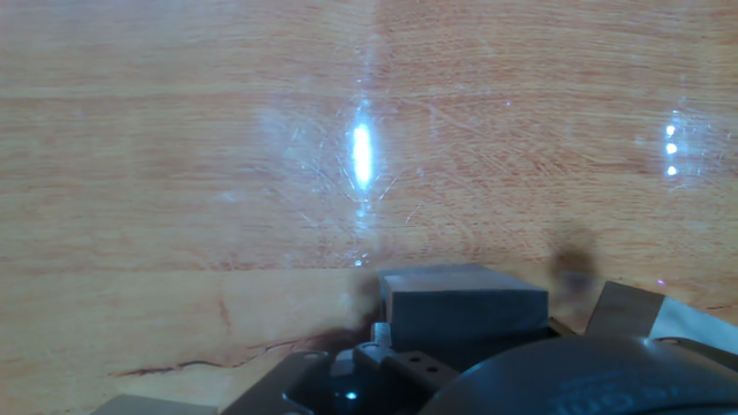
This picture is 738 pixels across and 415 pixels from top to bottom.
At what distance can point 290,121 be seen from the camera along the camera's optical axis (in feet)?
1.01

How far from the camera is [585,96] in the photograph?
12.35 inches

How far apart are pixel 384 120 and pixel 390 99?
0.042ft

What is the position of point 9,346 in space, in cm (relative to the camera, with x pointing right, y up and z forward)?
(-21.1, -7.9, 30.0)

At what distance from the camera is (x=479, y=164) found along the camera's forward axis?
311 millimetres

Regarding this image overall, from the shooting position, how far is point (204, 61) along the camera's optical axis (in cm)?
30.6

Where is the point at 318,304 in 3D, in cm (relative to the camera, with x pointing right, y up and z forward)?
(-3.4, -5.6, 30.7)

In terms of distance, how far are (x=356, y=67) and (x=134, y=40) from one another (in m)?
0.13

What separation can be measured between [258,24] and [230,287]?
0.509 ft

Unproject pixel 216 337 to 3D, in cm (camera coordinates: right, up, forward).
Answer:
(-9.3, -7.4, 30.5)

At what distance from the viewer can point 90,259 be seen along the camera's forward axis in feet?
0.99

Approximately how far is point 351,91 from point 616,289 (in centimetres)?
19.1

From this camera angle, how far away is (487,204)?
31.1 centimetres

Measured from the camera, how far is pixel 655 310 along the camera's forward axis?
0.26m

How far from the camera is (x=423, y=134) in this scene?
31.0 cm

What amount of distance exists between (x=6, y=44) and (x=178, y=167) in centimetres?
12.3

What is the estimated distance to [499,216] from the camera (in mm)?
311

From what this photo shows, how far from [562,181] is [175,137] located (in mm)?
230
